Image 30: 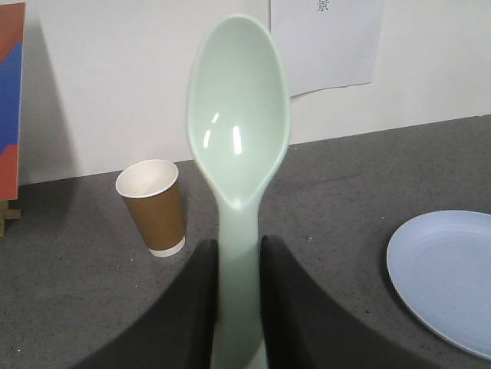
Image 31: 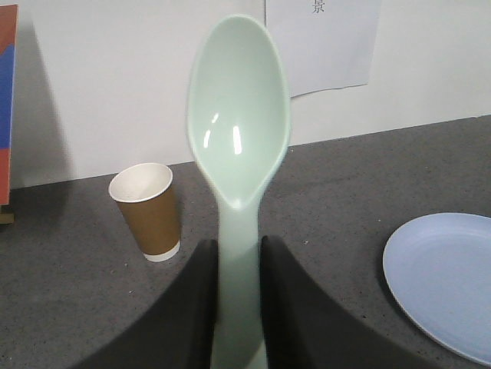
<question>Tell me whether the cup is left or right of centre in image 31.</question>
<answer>Left.</answer>
